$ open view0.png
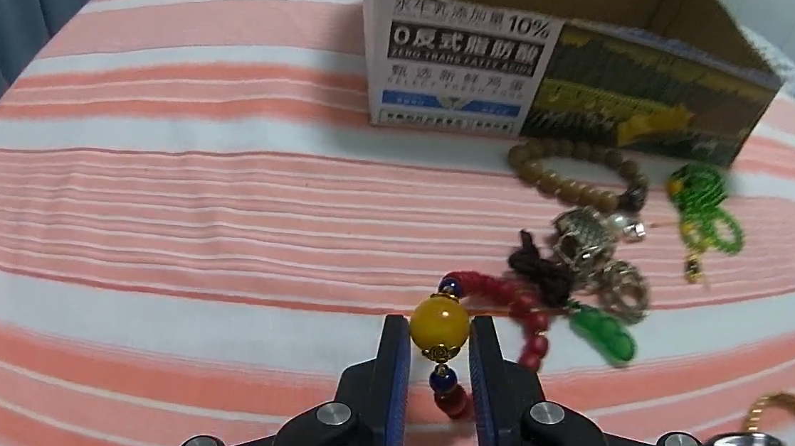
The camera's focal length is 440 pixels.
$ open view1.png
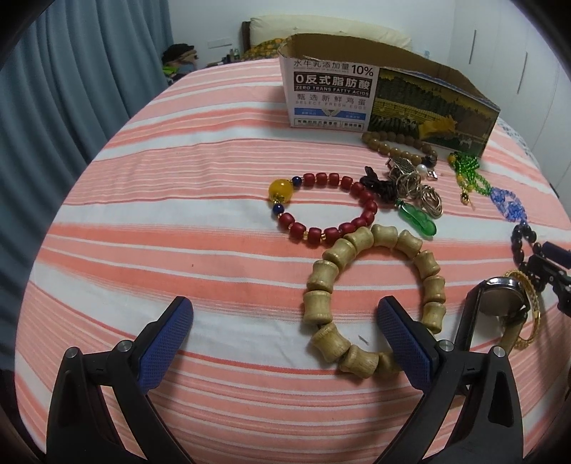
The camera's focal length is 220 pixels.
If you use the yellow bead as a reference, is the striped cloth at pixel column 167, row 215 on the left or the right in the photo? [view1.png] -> left
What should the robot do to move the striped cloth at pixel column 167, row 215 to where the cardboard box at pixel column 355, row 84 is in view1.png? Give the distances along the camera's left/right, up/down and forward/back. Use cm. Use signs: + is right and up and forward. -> (+15.9, +13.1, +1.6)
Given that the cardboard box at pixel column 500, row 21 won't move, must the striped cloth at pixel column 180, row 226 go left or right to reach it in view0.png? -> right
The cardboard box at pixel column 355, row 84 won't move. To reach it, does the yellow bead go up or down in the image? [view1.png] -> up
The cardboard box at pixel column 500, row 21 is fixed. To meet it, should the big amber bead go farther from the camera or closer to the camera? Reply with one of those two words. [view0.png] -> farther
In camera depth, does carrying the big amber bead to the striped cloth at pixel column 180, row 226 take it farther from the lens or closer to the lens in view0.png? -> farther
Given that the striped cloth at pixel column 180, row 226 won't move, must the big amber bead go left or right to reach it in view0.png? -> left
